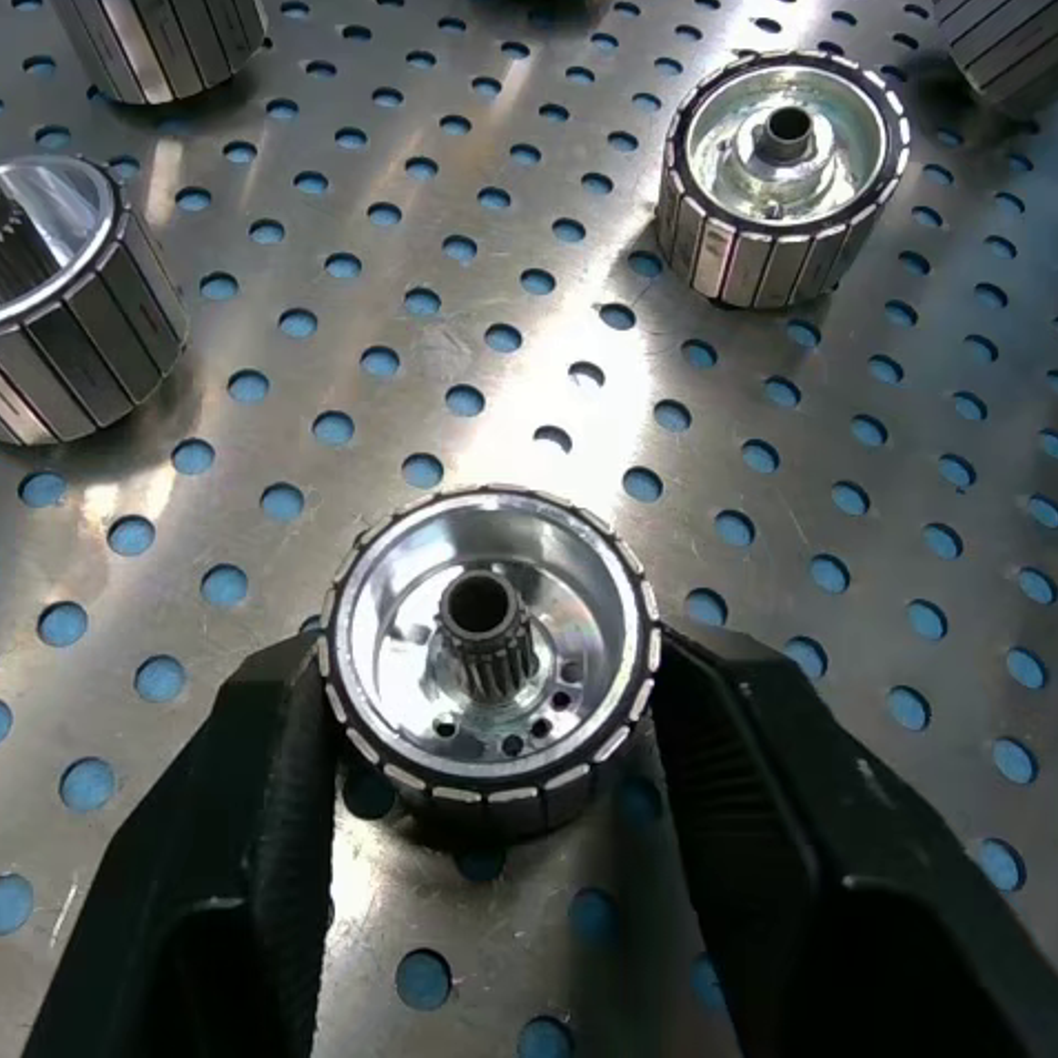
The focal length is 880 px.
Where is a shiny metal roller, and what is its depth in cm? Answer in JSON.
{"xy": [151, 47], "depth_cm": 15.8}
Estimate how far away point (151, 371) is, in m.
0.129
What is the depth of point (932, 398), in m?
0.142
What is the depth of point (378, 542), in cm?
10.8
